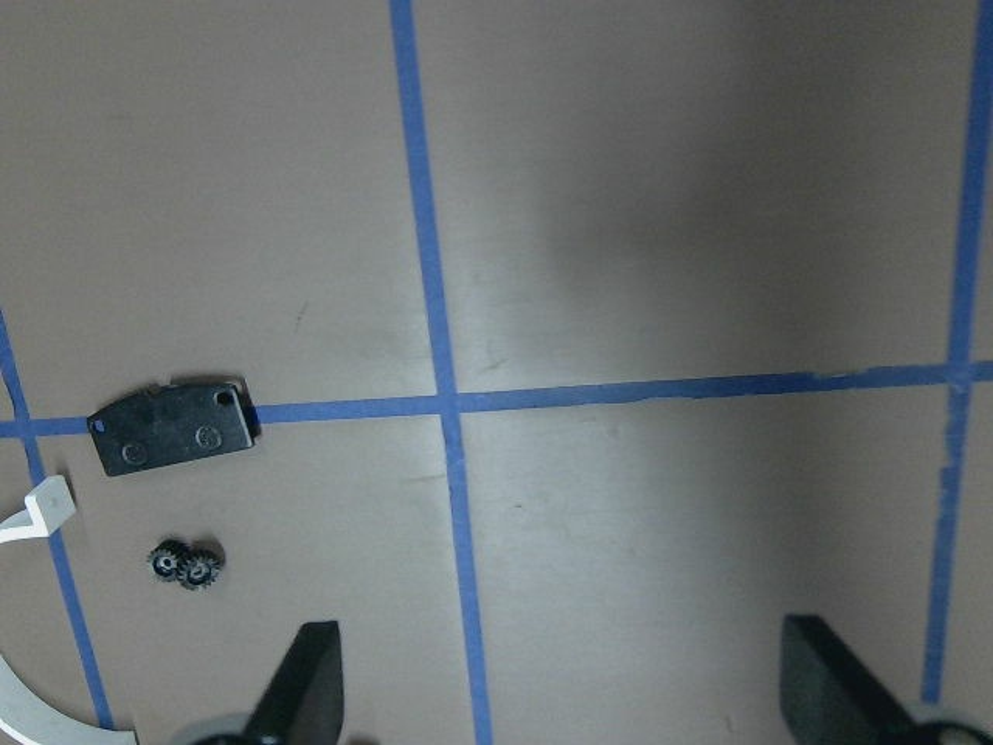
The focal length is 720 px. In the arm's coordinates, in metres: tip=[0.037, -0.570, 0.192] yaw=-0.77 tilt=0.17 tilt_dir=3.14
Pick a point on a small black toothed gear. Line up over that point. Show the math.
Small black toothed gear: at (166, 559)
Where the gripper would land: (577, 399)
Gap right in the picture ≈ -0.227 m
Gap up in the picture ≈ -0.095 m
Picture right, in the arm's axes = (cos(yaw), sin(yaw)) = (cos(-0.77), sin(-0.77)) = (0.718, -0.696)
Picture up, in the arm's axes = (-sin(yaw), cos(yaw)) = (0.696, 0.718)
Move = gap right × picture right + gap up × picture up = -0.227 × (0.718, -0.696) + (-0.095) × (0.696, 0.718) = (-0.229, 0.090) m
Goal = tip + move = (0.037, -0.570) + (-0.229, 0.090) = (-0.192, -0.480) m
Length of the move = √((-0.229)² + 0.090²) = 0.246 m
Lined up before moving (within 0.02 m)? 0.246 ≥ 0.02, so no
